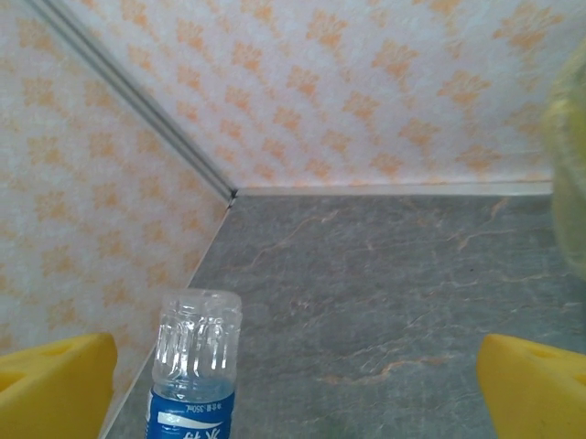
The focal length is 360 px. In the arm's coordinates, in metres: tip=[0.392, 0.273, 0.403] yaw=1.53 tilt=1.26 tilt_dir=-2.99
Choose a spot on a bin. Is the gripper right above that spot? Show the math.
Bin: pixel (572, 183)
Going straight down, the gripper lands: below the picture
Gap right in the picture ≈ 0.110 m
Gap up in the picture ≈ 0.103 m
Picture right, in the arm's axes = (cos(yaw), sin(yaw)) = (cos(1.53), sin(1.53)) = (0.041, 0.999)
Picture up, in the arm's axes = (-sin(yaw), cos(yaw)) = (-0.999, 0.041)
Move = gap right × picture right + gap up × picture up = 0.110 × (0.041, 0.999) + 0.103 × (-0.999, 0.041) = (-0.098, 0.114) m
Target = tip + move = (0.392, 0.273) + (-0.098, 0.114) = (0.294, 0.387) m
Length of the move = √((-0.098)² + 0.114²) = 0.150 m
Lined up (within 0.02 m)? 0.150 ≥ 0.02, so no
